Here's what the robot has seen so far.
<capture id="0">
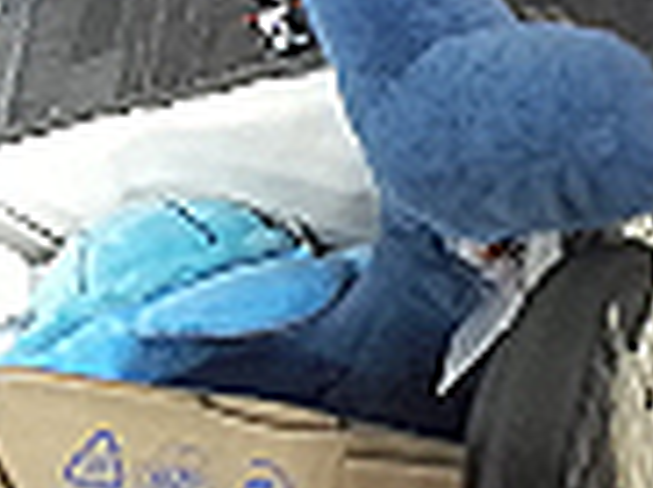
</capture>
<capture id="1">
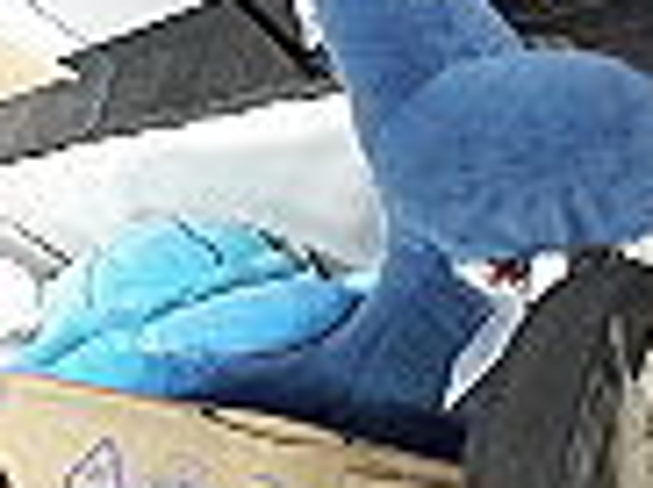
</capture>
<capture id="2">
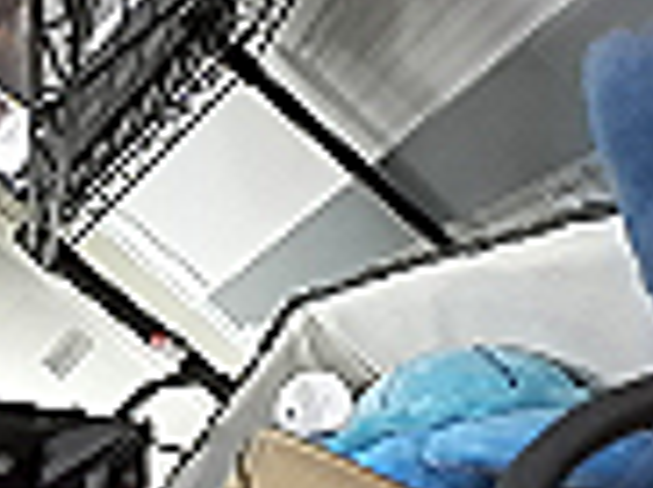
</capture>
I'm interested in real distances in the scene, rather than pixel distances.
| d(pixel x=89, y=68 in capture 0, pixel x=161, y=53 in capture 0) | 0.9 feet |
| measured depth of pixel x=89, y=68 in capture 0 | 4.9 feet |
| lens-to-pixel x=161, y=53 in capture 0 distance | 4.4 feet |
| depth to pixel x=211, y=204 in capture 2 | 4.0 feet |
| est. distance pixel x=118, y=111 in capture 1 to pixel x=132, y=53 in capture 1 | 0.6 feet |
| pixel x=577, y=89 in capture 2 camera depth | 1.8 feet |
